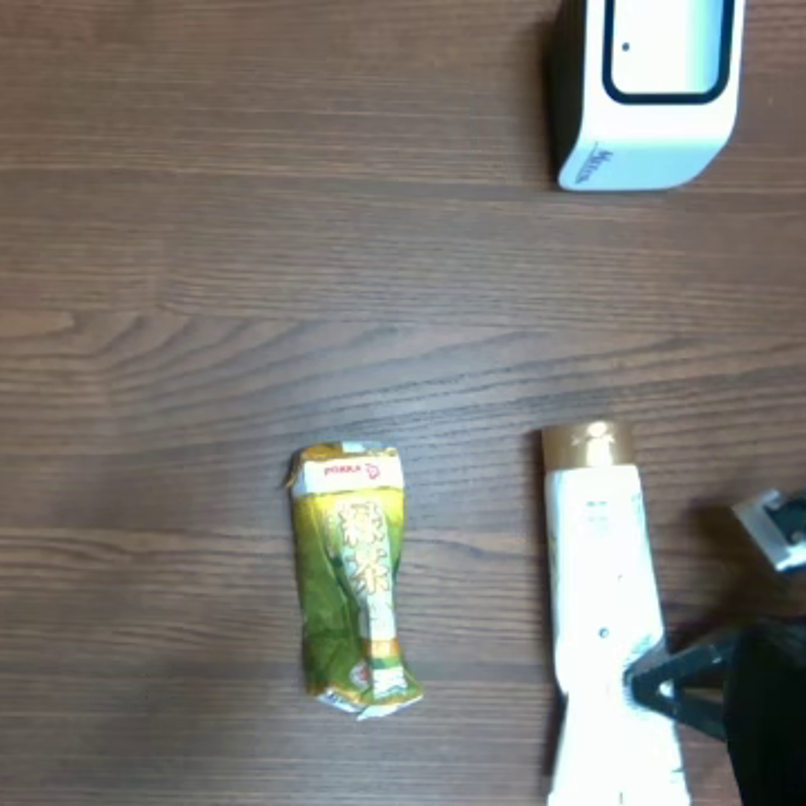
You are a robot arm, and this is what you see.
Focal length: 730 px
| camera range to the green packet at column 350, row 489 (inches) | 14.6 |
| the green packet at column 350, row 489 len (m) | 0.136 |
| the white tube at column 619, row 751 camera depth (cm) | 37.7 |
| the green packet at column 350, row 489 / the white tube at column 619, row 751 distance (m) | 0.197 |
